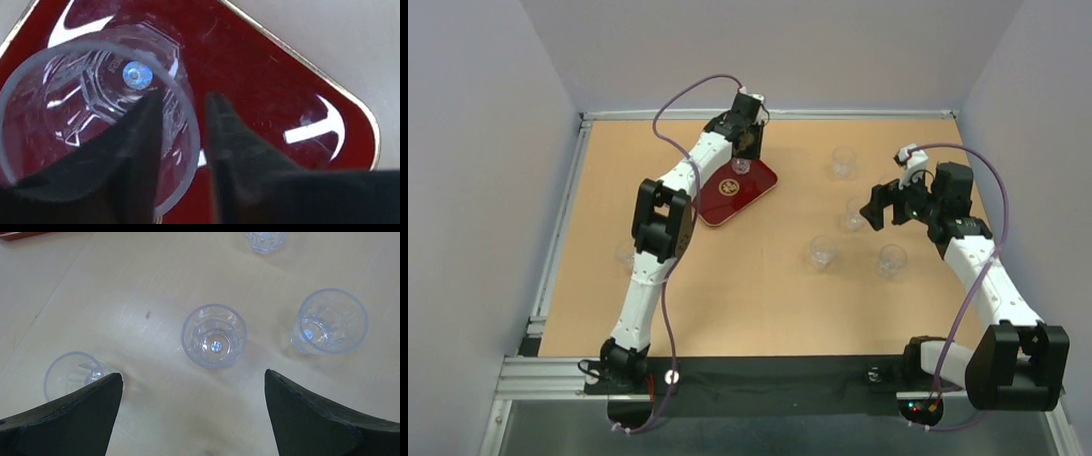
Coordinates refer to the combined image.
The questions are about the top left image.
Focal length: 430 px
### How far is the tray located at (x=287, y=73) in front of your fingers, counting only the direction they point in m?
0.032 metres

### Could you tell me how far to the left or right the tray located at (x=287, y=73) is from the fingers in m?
0.044 metres to the right

